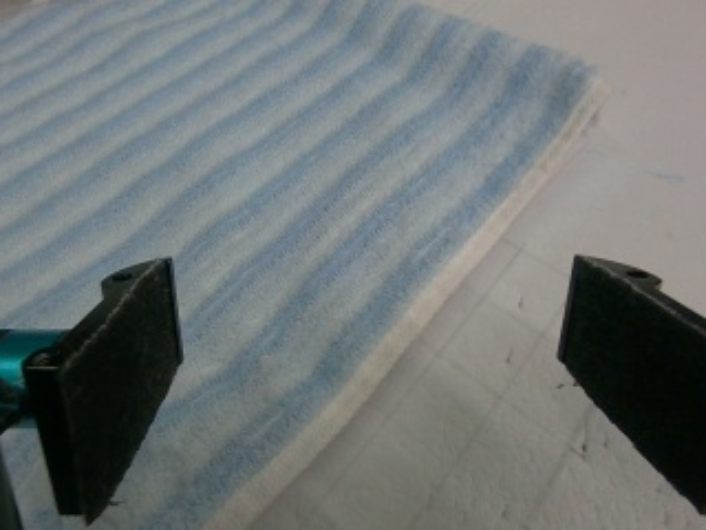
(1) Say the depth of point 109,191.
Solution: 16.9 cm
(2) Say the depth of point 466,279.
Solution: 15.3 cm
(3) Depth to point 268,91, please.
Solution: 20.4 cm
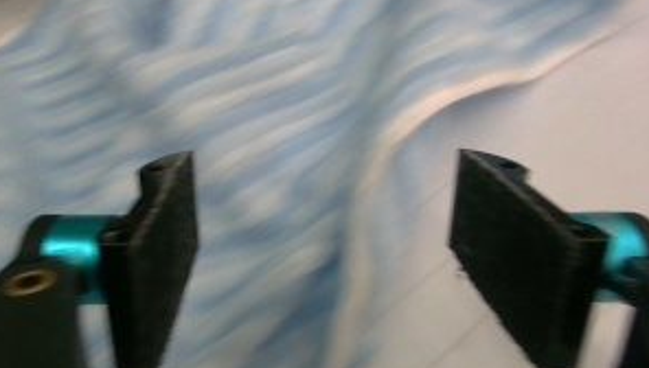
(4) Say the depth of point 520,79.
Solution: 20.3 cm
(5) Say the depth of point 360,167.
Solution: 17.9 cm
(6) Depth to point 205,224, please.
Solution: 16.7 cm
